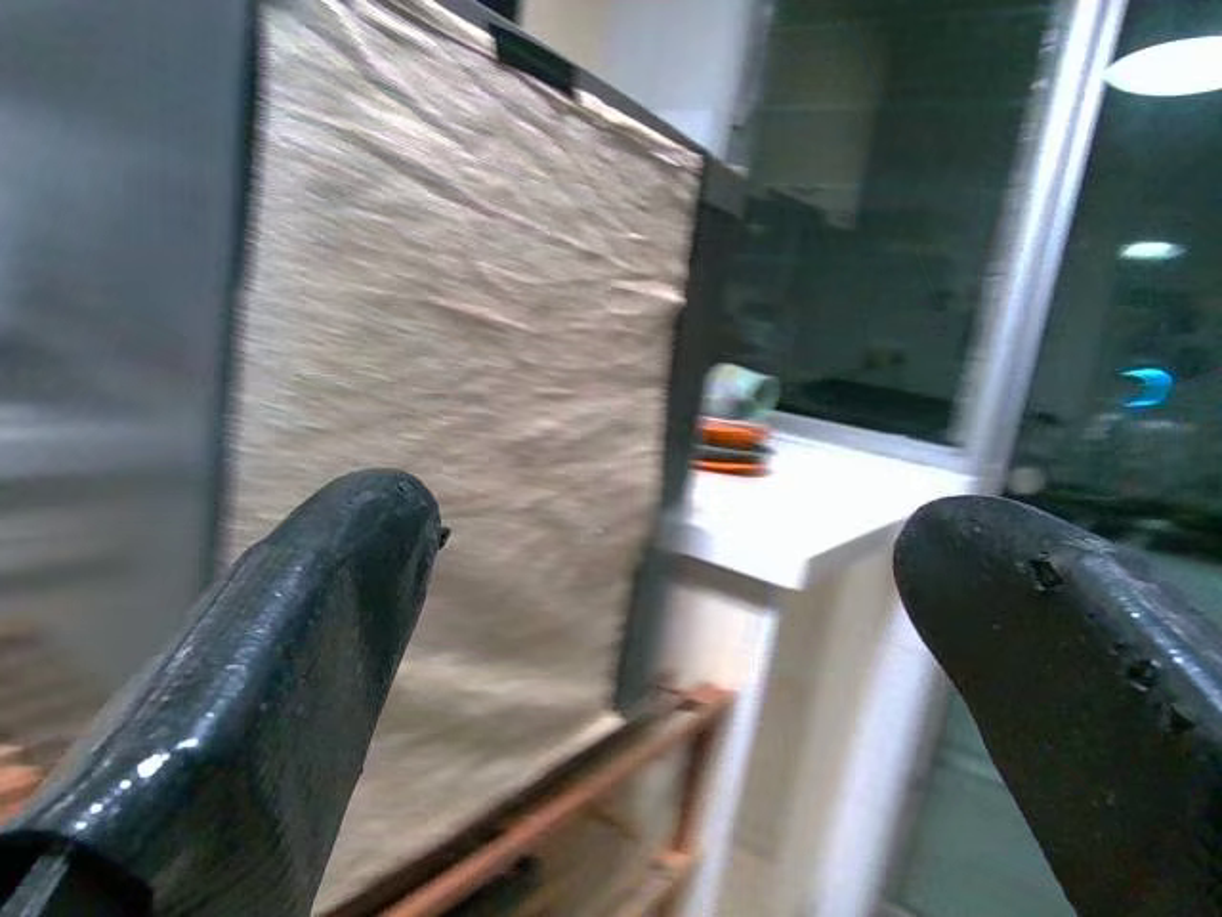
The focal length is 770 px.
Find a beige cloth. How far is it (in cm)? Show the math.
Position in the image: (472, 237)
Endpoints: (425, 849), (485, 37)
Apparent size = sqrt((485 - 425)**2 + (849 - 37)**2) = 814 px
Real size ~ 42.8 cm
Depth = focal length * real size / apparent size = 770 * 42.8 / 814 = 40.5 cm
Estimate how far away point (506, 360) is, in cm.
40.8
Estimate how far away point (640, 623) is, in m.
0.600
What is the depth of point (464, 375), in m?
0.388
